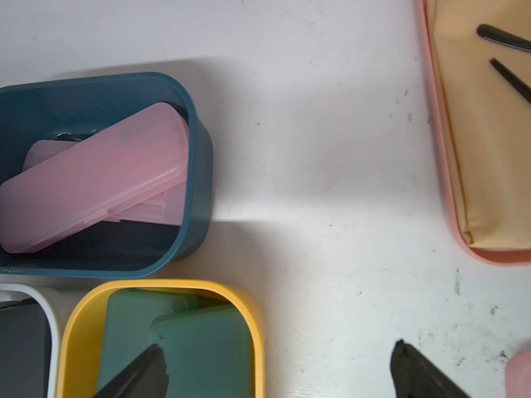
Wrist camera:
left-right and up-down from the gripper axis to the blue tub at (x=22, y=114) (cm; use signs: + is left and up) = [27, 6]
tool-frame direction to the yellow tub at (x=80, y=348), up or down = down
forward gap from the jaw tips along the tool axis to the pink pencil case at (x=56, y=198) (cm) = 16
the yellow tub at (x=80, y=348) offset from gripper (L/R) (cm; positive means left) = 16
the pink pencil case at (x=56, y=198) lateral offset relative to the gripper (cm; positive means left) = 22
